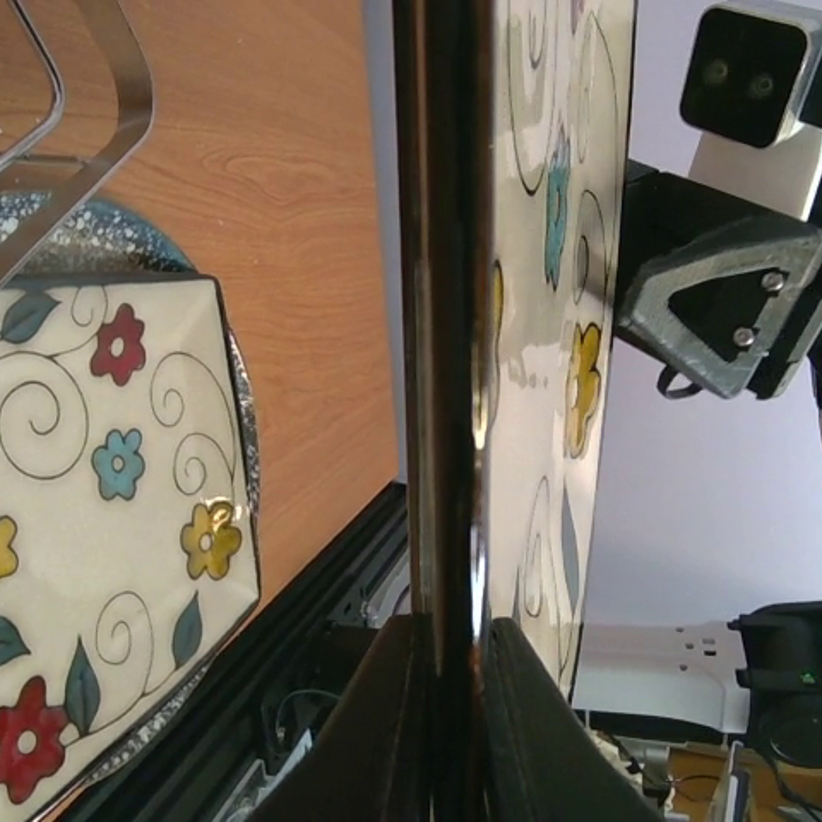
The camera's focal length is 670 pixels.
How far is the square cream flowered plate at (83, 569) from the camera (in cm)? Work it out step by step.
True span ≈ 21.4 cm
Edges: (73, 280), (87, 774)
Span in pixels = √((87 - 73)² + (774 - 280)²) = 494 px
Depth = focal length · true span / span in pixels = 670 · 21.4 / 494 = 29.0 cm
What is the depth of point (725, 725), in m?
0.445
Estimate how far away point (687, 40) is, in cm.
67.1
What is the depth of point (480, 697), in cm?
7.4
